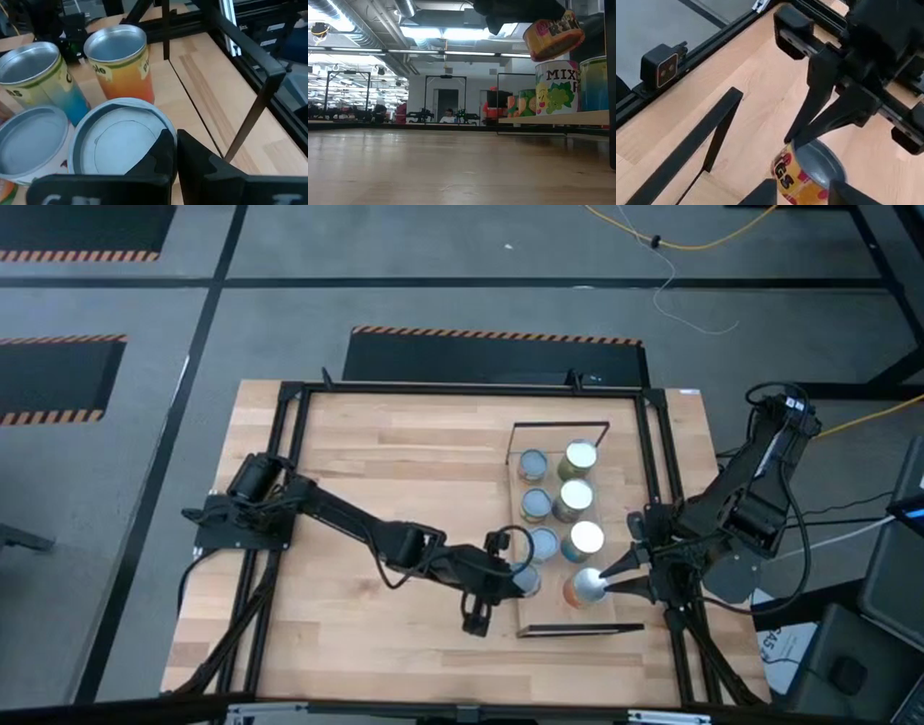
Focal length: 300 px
<question>Would the gripper have to move left or right to meet the small yellow-labelled can @ column 802, row 178?</question>
<answer>right</answer>
<question>What is the remaining forward travel for the fingers to reach the small yellow-labelled can @ column 802, row 178?</question>
<answer>14.2 cm</answer>
